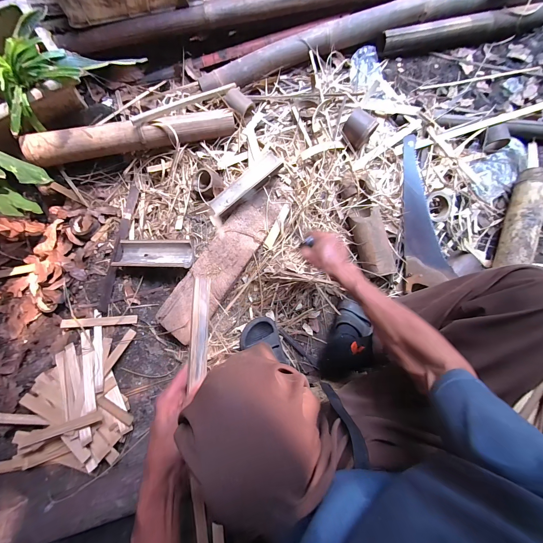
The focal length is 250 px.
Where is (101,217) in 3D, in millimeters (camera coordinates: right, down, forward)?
(-528, -168, 784)

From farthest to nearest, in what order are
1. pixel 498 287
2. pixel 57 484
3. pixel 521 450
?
pixel 57 484 > pixel 498 287 > pixel 521 450

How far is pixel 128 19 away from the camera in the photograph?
2.428 ft

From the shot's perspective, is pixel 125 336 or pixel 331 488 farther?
pixel 125 336

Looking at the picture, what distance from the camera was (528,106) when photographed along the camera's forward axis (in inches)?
31.67

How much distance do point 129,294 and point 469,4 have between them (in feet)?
4.580

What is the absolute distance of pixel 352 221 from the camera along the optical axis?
0.706 metres

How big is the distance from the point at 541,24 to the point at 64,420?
6.141 feet

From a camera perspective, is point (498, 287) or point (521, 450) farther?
point (498, 287)

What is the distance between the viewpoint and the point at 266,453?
169mm

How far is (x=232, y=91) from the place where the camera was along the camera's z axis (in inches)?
30.84

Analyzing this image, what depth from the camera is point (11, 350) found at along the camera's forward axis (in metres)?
0.746

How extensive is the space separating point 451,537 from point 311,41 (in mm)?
1077

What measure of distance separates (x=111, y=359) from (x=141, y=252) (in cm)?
30.6

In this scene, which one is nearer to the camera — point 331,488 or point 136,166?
point 331,488

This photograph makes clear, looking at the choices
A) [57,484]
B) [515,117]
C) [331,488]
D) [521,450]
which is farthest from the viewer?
[515,117]

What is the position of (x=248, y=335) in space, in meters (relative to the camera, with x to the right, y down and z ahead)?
(-0.063, 0.172, 0.675)

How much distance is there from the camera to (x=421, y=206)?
692mm

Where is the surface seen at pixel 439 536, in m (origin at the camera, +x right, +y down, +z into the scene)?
(0.126, 0.199, 0.189)

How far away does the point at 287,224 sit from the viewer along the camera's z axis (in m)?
0.701

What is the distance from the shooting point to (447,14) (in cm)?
81.9

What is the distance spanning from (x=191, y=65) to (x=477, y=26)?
3.107 ft

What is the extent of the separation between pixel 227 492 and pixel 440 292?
0.440 metres
